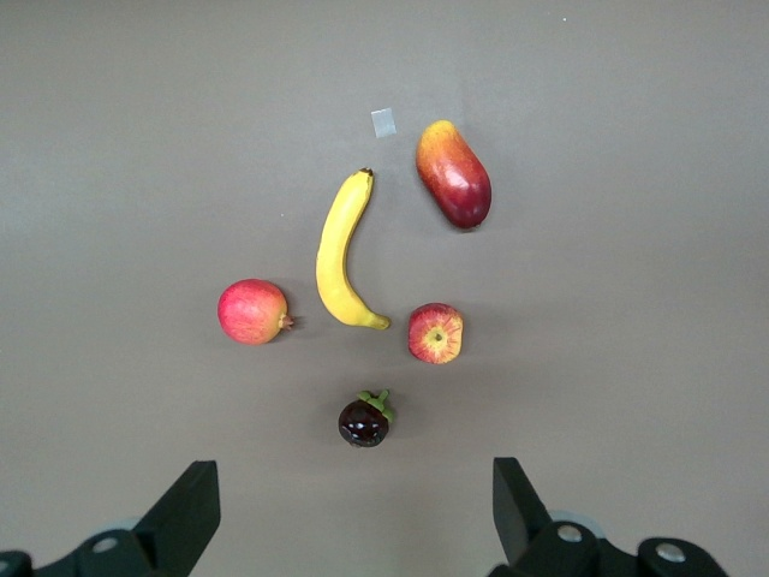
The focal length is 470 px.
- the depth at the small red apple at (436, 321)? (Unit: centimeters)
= 51.1
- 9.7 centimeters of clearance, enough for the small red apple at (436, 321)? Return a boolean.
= True
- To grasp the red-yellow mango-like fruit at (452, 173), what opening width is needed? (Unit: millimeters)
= 59
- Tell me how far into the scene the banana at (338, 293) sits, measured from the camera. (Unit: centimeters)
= 53.9
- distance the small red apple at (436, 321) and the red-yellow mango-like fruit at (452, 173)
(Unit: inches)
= 6.3
